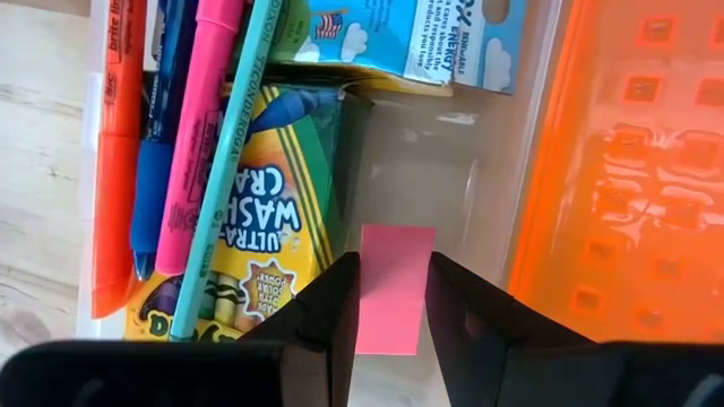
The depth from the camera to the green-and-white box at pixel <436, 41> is 10.2 centimeters.
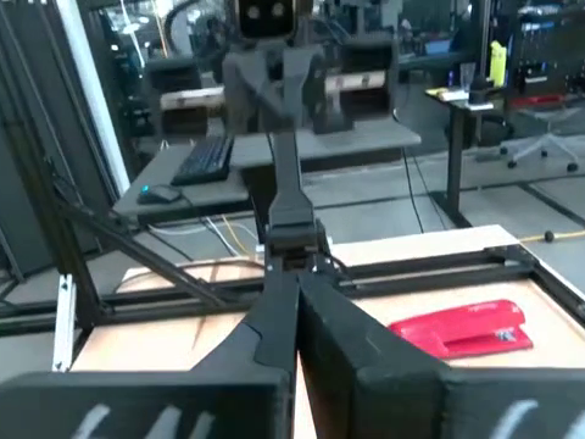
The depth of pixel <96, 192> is 302.3 centimeters.
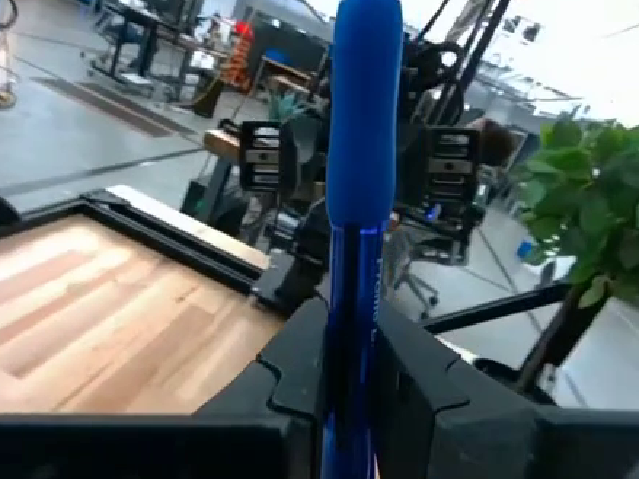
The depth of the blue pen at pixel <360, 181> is 8.2 centimeters.
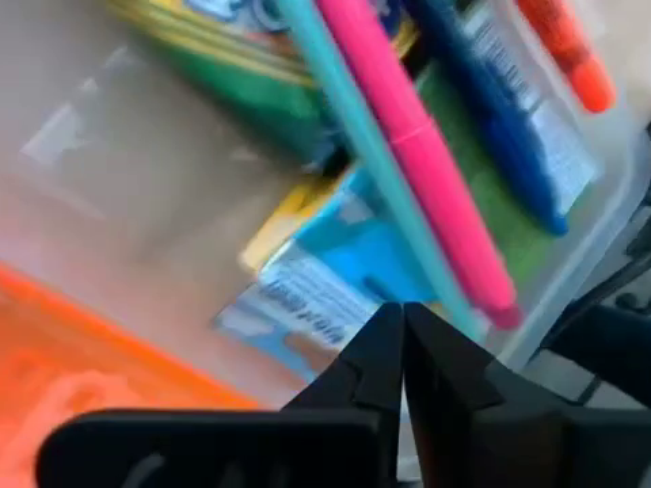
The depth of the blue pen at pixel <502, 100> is 11.7 centimeters.
